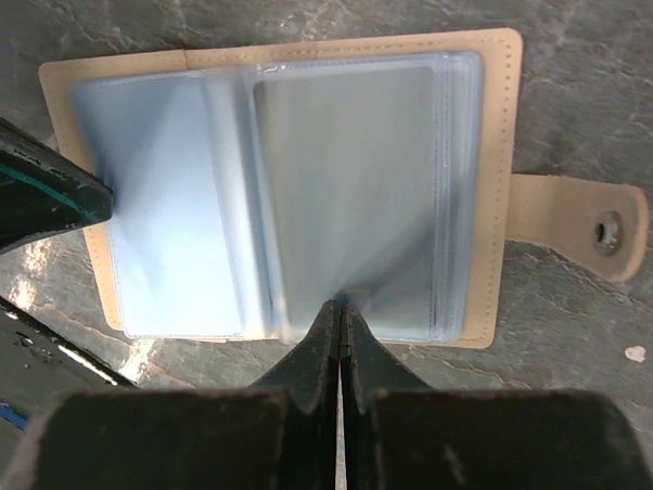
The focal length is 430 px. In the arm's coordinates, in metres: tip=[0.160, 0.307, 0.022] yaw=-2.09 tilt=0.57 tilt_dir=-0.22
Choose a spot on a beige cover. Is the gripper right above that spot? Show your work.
Beige cover: at (553, 211)
Going straight down, the gripper lands at: (343, 302)
Error right in the image ≈ 0.066 m
Error up in the image ≈ 0.038 m
Image right, in the arm's axes = (cos(yaw), sin(yaw)) = (cos(-2.09), sin(-2.09)) = (-0.496, -0.868)
Image up, in the arm's axes = (-sin(yaw), cos(yaw)) = (0.868, -0.496)
Move = error right × image right + error up × image up = 0.066 × (-0.496, -0.868) + 0.038 × (0.868, -0.496) = (0.000, -0.076) m
Goal = tip + move = (0.160, 0.307) + (0.000, -0.076) = (0.160, 0.231) m
Distance to move = √(0.000² + (-0.076)²) = 0.076 m
Lined up (within 0.02 m)? 0.076 ≥ 0.02, so no
